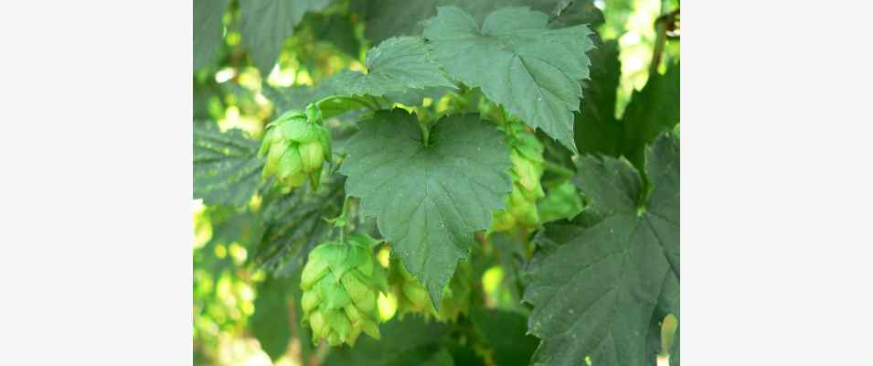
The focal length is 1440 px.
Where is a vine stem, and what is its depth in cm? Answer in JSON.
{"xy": [661, 37], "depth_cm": 67.5}
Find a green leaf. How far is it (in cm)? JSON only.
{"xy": [429, 187], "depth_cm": 50.9}
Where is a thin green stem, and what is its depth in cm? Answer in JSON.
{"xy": [348, 100], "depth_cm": 55.3}
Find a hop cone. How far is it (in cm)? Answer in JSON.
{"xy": [342, 291], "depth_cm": 53.2}
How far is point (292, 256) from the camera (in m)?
0.63
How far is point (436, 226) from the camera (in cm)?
50.3
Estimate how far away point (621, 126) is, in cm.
67.9
